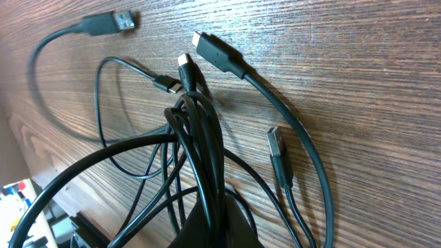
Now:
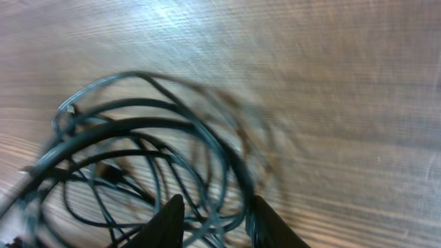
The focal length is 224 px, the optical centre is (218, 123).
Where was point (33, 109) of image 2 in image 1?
[113, 95]
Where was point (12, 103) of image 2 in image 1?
[94, 88]
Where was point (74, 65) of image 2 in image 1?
[163, 52]
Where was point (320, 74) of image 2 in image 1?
out of view
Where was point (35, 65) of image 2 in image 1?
[122, 50]
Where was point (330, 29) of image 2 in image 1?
out of view
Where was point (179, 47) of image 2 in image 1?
[306, 32]
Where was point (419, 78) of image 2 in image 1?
out of view
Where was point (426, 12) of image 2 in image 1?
out of view
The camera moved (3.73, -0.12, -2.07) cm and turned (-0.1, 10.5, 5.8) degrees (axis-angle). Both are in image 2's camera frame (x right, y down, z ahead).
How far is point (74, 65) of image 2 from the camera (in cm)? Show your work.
In image 1: (163, 52)
Lens distortion: small
With the camera's turn undone = (163, 52) rotated by (0.1, -10.5, -5.8) degrees = (109, 55)
Parallax in x = 109 - 74 = 35 px
Pixels from centre = 109 - 218 = -109 px
Depth = (focal length * move right - pixels from centre * move ahead) / parallax = (224 * 3.73 - (-109) * (-2.07)) / 35 = (835.52 - 225.63) / 35 = 609.89 / 35 = 17.4 cm
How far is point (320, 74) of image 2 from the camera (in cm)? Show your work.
In image 1: out of view, so can't triangulate
Estimated depth: about 9.8 cm
